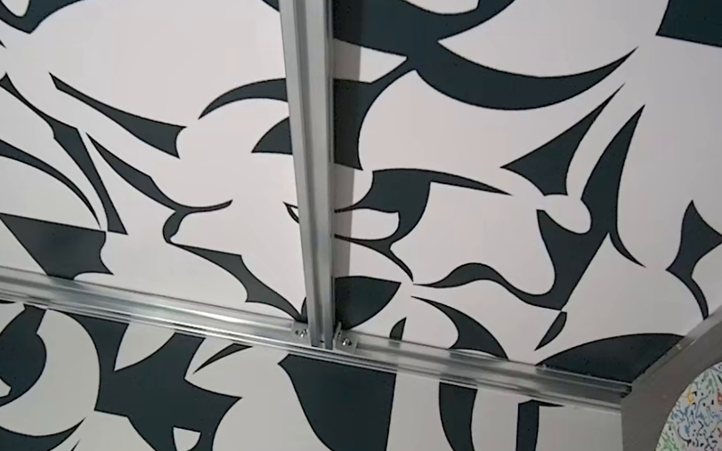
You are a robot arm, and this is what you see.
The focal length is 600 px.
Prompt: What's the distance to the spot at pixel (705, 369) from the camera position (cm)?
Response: 56.4 cm.

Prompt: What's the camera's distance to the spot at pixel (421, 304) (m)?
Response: Around 0.722 m.

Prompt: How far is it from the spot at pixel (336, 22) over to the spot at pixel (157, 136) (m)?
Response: Estimated: 0.213 m.

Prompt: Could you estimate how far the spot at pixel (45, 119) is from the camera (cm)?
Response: I'd say 57.3 cm.

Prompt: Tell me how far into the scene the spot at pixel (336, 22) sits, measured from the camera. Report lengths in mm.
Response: 450 mm from the camera.

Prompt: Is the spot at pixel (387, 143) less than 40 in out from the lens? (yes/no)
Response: yes

